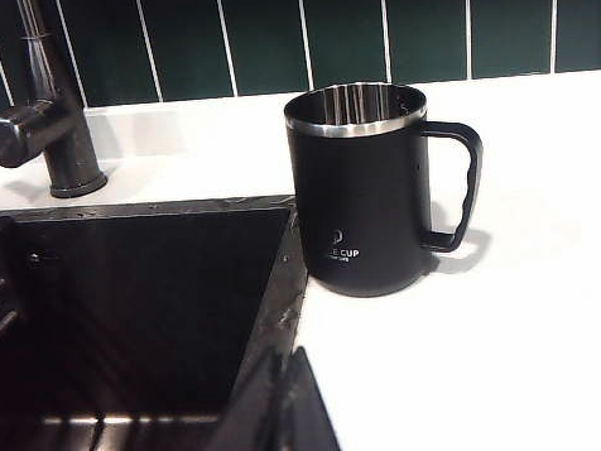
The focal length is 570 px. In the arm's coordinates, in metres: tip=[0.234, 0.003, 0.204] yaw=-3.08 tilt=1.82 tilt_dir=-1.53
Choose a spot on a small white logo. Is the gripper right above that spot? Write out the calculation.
Small white logo: pixel (339, 246)
Where the gripper would land: below the image
Gap right in the image ≈ -0.009 m
Gap up in the image ≈ 0.219 m
Image right, in the arm's axes = (cos(yaw), sin(yaw)) = (cos(-3.08), sin(-3.08)) = (-0.998, -0.062)
Image up, in the arm's axes = (-sin(yaw), cos(yaw)) = (0.062, -0.998)
Move = gap right · image right + gap up · image up = -0.009 · (-0.998, -0.062) + 0.219 · (0.062, -0.998) = (0.023, -0.218) m
New position = tip + move = (0.234, 0.003) + (0.023, -0.218) = (0.257, -0.215) m
Length of the move = √(0.023² + (-0.218)²) = 0.219 m
Lined up (within 0.02 m)? 0.219 ≥ 0.02, so no
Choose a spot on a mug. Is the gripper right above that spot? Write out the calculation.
Mug: pixel (365, 190)
Where the gripper would land: below the image
Gap right in the image ≈ 0.009 m
Gap up in the image ≈ 0.218 m
Image right, in the arm's axes = (cos(yaw), sin(yaw)) = (cos(-3.08), sin(-3.08)) = (-0.998, -0.062)
Image up, in the arm's axes = (-sin(yaw), cos(yaw)) = (0.062, -0.998)
Move = gap right · image right + gap up · image up = 0.009 · (-0.998, -0.062) + 0.218 · (0.062, -0.998) = (0.005, -0.218) m
New position = tip + move = (0.234, 0.003) + (0.005, -0.218) = (0.239, -0.215) m
Length of the move = √(0.005² + (-0.218)²) = 0.218 m
Lined up (within 0.02 m)? 0.218 ≥ 0.02, so no
